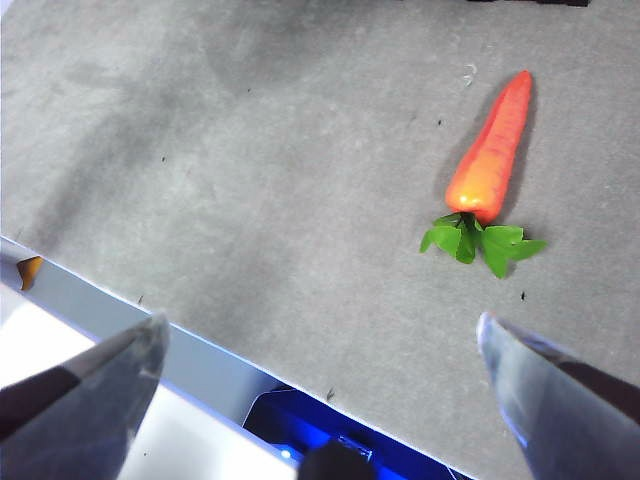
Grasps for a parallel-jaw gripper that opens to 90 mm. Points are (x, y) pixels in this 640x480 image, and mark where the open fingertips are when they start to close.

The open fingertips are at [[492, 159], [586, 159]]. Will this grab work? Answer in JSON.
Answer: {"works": false, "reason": "finger_hits_object"}

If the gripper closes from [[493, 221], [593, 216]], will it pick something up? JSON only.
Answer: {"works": false, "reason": "finger_hits_object"}

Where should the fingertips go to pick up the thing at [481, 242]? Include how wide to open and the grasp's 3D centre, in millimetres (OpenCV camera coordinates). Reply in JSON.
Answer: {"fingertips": [[457, 153], [529, 176]], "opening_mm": 59, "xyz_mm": [130, -59, 360]}

